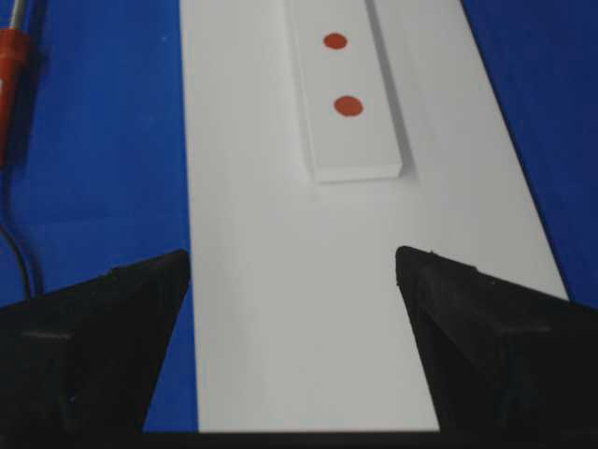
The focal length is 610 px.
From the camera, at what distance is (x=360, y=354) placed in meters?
0.348

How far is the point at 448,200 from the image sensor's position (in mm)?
396

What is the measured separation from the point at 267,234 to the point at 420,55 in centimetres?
19.0

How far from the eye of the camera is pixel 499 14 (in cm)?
47.9

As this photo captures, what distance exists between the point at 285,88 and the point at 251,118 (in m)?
0.037

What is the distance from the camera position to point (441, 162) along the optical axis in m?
0.411

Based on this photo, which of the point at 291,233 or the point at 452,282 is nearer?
the point at 452,282

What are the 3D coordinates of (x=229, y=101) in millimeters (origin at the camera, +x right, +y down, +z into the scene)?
(-48, -96, 442)

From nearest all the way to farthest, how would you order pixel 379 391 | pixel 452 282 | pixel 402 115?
pixel 452 282 → pixel 379 391 → pixel 402 115

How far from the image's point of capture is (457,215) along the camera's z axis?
39.1 centimetres

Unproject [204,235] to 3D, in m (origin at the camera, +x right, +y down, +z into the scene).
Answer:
(-0.058, 0.001, 0.388)

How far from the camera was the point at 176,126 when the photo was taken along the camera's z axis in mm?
429

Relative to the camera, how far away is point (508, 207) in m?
0.393

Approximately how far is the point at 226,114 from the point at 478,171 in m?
0.180

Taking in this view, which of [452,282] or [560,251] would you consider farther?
[560,251]

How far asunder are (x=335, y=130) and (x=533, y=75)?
6.35 inches

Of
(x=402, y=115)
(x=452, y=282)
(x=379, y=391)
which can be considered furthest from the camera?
(x=402, y=115)

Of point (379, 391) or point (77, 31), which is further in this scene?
point (77, 31)

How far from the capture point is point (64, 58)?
0.461 meters

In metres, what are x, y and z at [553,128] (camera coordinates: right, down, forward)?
(0.181, -0.073, 0.425)

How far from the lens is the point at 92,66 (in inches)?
17.99

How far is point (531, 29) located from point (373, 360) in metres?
0.296

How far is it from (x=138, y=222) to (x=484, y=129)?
0.801 ft
